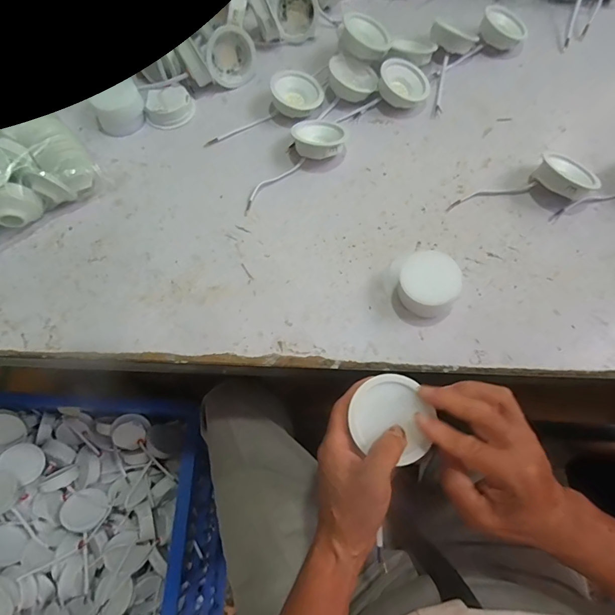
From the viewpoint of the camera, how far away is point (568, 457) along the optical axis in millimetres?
1018

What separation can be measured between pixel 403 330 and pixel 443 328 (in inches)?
1.64

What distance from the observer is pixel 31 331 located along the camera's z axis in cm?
43.5

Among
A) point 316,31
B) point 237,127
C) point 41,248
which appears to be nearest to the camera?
point 41,248

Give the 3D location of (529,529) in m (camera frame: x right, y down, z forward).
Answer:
(0.163, 0.163, 0.289)

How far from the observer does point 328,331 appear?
418mm

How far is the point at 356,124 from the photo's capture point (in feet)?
1.748

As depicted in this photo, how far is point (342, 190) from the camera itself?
0.490 metres

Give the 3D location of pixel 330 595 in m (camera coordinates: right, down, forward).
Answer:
(0.016, 0.207, 0.284)

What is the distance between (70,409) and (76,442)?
0.082 m

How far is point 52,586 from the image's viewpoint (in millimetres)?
682

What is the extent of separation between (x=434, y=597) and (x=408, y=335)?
0.752 feet

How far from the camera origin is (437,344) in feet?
1.332

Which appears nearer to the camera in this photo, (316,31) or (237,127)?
(237,127)

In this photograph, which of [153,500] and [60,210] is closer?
[60,210]

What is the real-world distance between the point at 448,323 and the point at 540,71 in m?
0.425

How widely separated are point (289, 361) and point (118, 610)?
0.558 m

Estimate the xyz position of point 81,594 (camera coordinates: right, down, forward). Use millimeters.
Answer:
(-384, 486, 668)

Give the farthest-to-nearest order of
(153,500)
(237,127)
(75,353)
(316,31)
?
1. (153,500)
2. (316,31)
3. (237,127)
4. (75,353)

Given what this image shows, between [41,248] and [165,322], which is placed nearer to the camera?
[165,322]

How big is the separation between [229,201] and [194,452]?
452mm

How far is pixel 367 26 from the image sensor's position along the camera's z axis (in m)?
0.539

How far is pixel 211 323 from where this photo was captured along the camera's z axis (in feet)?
1.402
